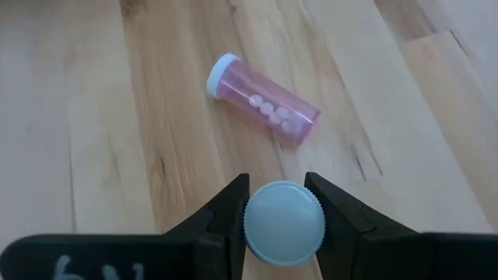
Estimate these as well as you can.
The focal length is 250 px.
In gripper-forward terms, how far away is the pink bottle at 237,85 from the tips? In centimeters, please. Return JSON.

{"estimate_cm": 4.8}

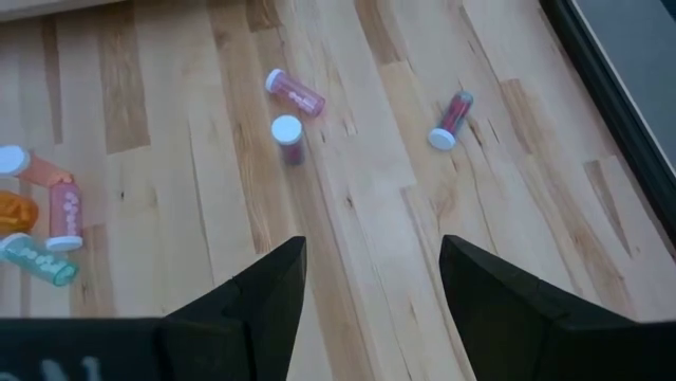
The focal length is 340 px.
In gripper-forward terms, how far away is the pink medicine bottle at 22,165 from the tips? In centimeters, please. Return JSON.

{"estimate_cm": 18.5}

